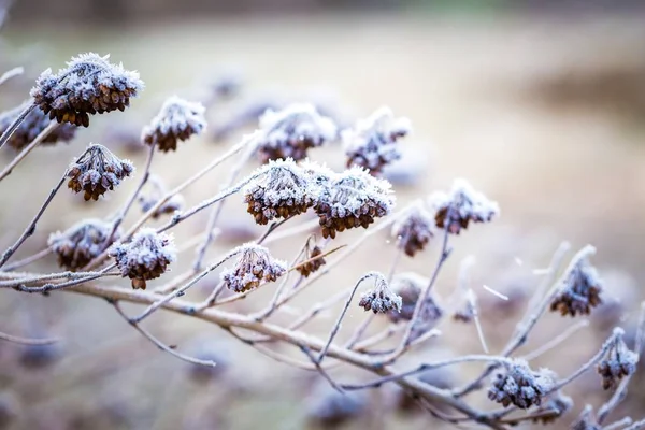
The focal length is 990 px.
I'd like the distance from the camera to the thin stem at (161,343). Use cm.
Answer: 31.8 cm
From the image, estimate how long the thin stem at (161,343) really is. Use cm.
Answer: 3.9 cm
